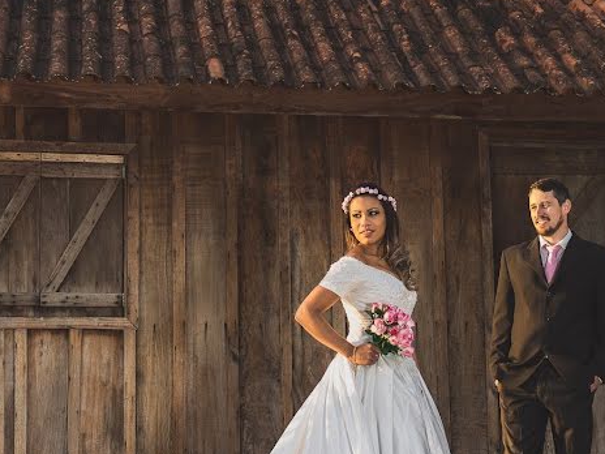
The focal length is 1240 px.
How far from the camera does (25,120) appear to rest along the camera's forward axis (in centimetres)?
837

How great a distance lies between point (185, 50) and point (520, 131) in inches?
104

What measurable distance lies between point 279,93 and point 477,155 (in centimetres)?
176

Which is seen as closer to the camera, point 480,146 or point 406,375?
point 406,375

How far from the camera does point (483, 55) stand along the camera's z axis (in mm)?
8398

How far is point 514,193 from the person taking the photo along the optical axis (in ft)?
29.5

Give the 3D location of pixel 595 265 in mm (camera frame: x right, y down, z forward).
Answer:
(1651, 217, 6938)

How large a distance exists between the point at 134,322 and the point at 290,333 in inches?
41.7

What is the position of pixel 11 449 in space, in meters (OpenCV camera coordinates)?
(-1.89, 1.45, 8.14)

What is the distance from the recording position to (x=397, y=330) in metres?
6.93

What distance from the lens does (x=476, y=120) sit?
891 centimetres

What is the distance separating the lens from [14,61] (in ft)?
24.7

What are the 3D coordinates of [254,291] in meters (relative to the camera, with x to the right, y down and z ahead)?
(-0.33, 0.44, 8.50)

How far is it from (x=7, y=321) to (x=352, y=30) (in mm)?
3041

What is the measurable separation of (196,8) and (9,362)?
267cm

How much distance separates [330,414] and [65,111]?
2990 mm

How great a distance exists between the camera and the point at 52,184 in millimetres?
8376

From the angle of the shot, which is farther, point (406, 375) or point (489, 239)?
point (489, 239)

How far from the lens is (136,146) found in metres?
8.46

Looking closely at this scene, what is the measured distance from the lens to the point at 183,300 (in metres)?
8.42
